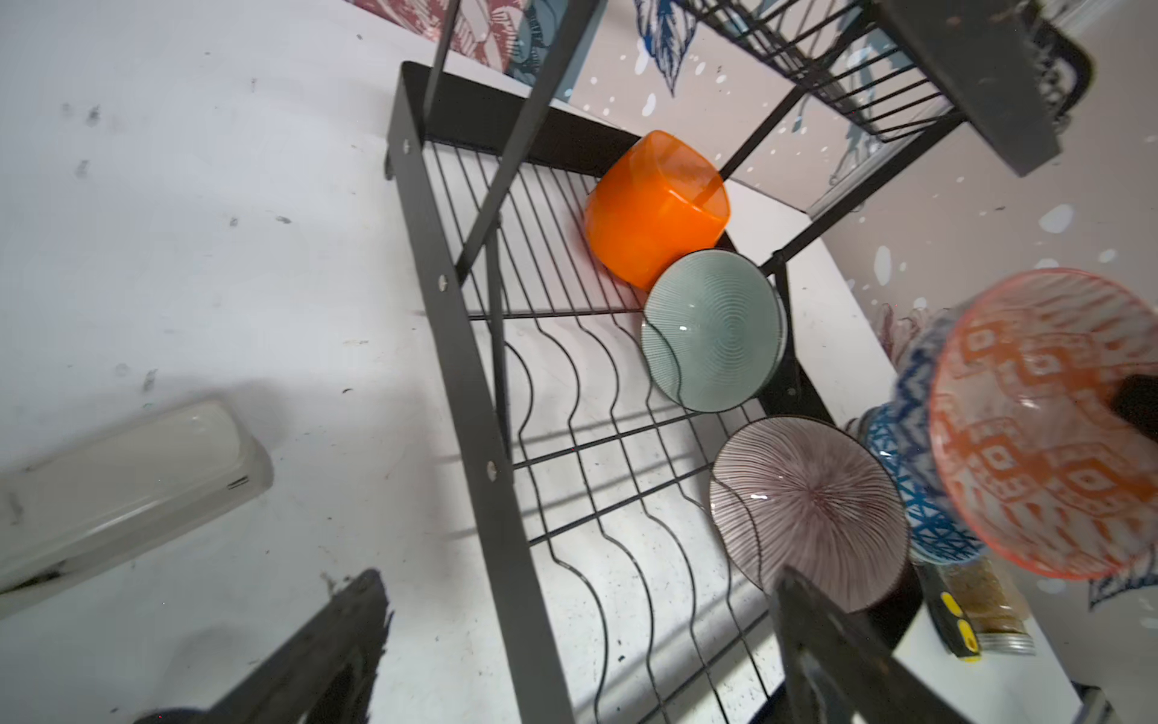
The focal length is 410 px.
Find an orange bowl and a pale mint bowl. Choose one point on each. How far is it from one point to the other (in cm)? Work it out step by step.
Orange bowl: at (657, 215), depth ≈ 30.8 cm
Pale mint bowl: at (713, 310), depth ≈ 31.3 cm
Offset across the image ≈ 8.0 cm
Depth offset = 31.3 − 30.8 = 0.5 cm
Total distance = √(offset across the image² + depth offset²) = √(8.0² + 0.5²) = 8.0 cm
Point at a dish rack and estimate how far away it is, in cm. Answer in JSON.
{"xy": [633, 619], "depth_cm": 23.5}
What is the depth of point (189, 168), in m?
0.231
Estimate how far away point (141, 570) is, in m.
0.154
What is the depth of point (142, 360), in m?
0.182
